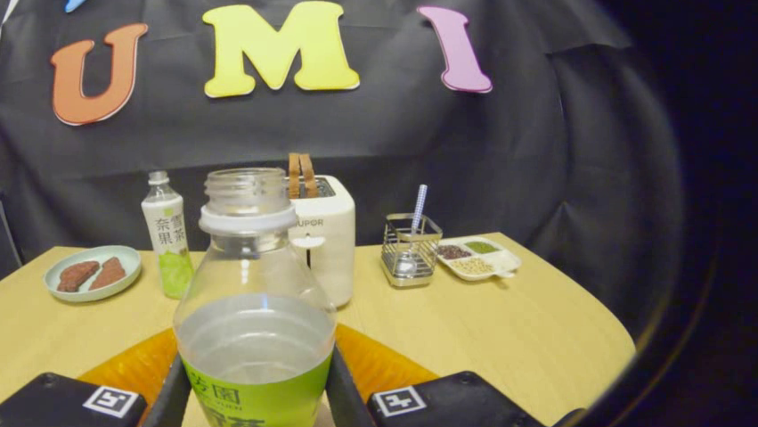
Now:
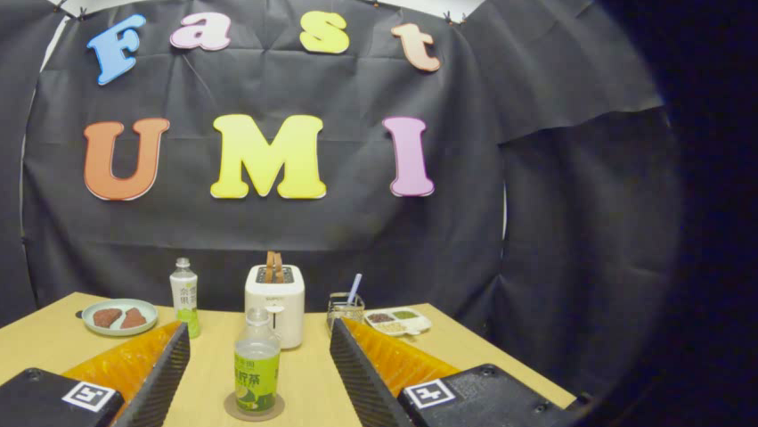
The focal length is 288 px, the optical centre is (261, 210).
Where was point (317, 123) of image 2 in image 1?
[336, 8]
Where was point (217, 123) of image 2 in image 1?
[207, 16]
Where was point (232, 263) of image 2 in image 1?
hidden
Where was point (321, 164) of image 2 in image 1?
[348, 50]
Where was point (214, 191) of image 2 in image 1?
[209, 90]
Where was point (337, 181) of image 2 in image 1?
[371, 69]
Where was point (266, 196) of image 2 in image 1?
[280, 89]
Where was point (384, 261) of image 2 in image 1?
[441, 174]
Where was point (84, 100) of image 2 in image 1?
[51, 32]
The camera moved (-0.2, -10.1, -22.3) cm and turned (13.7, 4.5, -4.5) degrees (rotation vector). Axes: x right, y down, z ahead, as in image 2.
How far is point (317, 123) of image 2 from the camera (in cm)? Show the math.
Match in image 1: (336, 8)
Lens distortion: too large to triangulate
Depth by eye ~ 85.7 cm
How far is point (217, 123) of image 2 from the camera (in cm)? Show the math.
Match in image 1: (207, 16)
Lens distortion: too large to triangulate
Depth by eye ~ 85.2 cm
